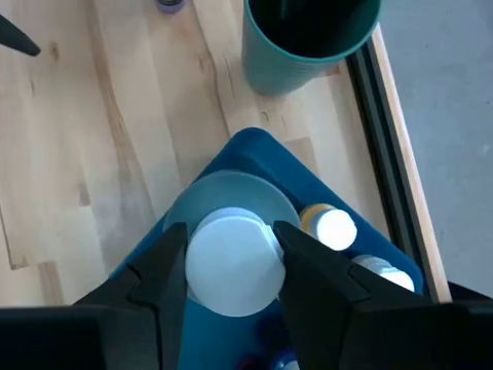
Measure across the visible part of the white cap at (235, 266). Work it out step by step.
Actual size: about 2.6 cm
Edge pixels: (235, 216), (235, 316)
Apparent size = 316 - 216 = 100 px
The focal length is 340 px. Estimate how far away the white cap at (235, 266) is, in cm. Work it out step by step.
Depth = focal length * actual size / apparent size = 340 * 2.6 / 100 = 8.8 cm
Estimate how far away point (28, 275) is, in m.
0.315
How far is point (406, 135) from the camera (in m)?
0.318
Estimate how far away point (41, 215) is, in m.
0.318
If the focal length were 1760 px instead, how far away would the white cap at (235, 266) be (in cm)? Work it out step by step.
Depth = focal length * actual size / apparent size = 1760 * 2.6 / 100 = 45.8 cm
